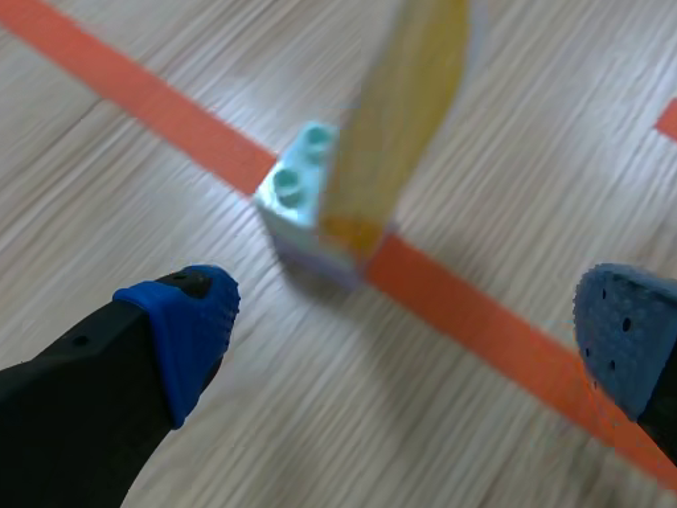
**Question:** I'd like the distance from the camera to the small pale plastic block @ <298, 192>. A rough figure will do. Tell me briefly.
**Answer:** Depth: 145 mm.

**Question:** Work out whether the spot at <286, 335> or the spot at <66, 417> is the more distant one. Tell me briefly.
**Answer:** The spot at <286, 335>, I'd say.

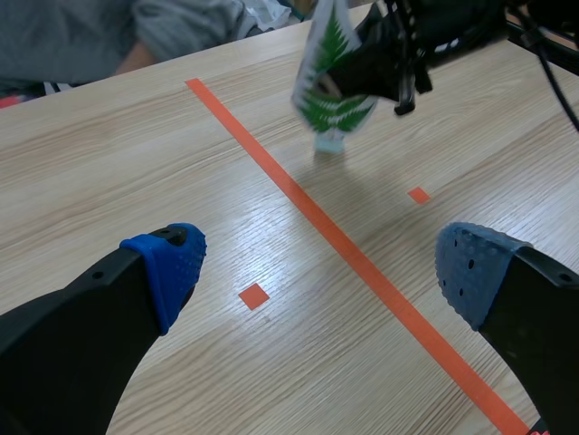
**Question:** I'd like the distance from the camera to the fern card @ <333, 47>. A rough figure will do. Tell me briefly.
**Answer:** Depth: 295 mm.

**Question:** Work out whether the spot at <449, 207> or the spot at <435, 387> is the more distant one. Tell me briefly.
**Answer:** The spot at <449, 207>, I'd say.

